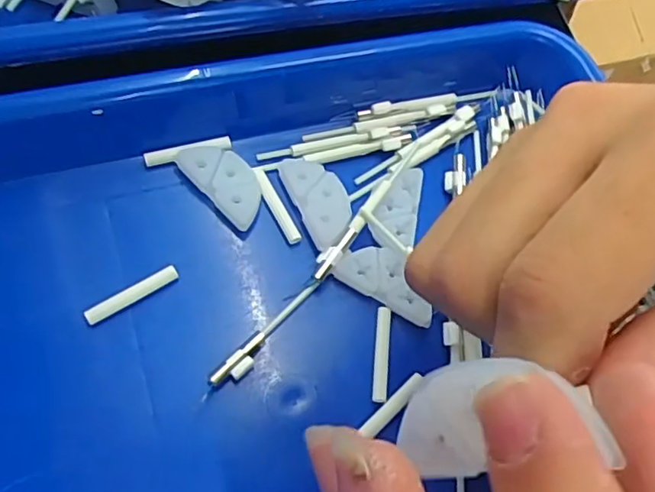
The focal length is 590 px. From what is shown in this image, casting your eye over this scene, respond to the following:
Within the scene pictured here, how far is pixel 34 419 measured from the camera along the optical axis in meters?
0.18

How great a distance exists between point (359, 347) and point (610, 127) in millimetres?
117

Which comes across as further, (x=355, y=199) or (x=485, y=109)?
(x=485, y=109)

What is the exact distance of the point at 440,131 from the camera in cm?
25.2

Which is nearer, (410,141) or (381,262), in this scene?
(381,262)

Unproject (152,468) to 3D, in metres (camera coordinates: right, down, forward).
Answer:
(-0.055, 0.070, 0.186)

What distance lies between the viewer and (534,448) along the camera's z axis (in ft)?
0.26

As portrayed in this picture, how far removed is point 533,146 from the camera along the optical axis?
132mm

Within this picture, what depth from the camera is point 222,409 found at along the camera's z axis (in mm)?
196

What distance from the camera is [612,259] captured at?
0.350 ft

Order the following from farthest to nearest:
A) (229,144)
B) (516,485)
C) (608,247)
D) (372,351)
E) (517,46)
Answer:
1. (517,46)
2. (229,144)
3. (372,351)
4. (608,247)
5. (516,485)

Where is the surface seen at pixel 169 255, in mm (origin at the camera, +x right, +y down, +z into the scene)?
(-58, 3, 216)

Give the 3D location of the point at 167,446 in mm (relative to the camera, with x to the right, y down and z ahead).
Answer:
(-51, 64, 189)

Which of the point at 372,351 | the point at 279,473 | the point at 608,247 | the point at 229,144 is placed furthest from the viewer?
the point at 229,144

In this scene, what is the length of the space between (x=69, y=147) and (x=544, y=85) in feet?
0.67

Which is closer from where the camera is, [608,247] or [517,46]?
[608,247]

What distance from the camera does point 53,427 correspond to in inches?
7.30

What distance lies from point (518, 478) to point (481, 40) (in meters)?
0.22

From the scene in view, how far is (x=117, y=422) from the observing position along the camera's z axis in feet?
0.62

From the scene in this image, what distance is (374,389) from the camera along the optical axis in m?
0.21

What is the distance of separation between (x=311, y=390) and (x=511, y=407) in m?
0.13

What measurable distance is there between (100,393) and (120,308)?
2.9 cm

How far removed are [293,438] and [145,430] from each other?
4.8cm
